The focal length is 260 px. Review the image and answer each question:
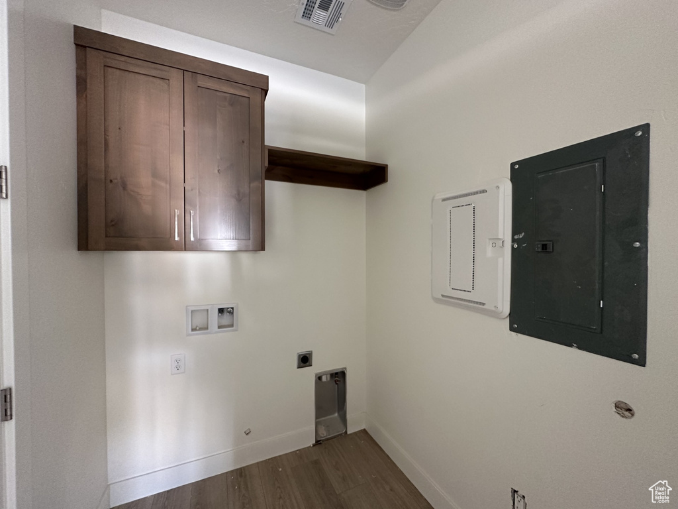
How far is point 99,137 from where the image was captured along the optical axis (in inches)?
47.7

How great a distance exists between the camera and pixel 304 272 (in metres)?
1.98

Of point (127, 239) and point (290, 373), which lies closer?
point (127, 239)

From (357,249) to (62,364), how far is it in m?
1.75

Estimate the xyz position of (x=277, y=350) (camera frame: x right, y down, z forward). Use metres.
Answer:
(-0.44, 0.69, 1.90)

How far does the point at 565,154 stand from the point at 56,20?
79.9 inches

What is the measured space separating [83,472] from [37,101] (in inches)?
62.6

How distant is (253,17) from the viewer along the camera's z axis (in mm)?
1521

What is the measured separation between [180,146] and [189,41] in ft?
2.81

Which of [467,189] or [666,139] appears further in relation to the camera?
[467,189]

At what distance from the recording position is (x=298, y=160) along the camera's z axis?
1.75 m

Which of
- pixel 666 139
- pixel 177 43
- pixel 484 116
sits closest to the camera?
pixel 666 139

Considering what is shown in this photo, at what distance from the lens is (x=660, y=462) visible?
0.73m

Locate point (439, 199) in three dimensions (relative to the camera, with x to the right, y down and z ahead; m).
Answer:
(0.55, -0.30, 1.45)

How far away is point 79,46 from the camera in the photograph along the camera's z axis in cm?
119

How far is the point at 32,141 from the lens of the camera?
92cm

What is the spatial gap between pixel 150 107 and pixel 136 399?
63.7 inches

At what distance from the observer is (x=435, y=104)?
4.86ft

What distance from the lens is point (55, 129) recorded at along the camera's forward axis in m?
1.06

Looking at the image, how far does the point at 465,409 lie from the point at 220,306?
153 centimetres

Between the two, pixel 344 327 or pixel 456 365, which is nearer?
pixel 456 365

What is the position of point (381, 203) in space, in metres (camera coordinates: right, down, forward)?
(0.32, -0.38, 1.98)

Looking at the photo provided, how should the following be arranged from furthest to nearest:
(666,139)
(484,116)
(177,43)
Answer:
(177,43) > (484,116) > (666,139)
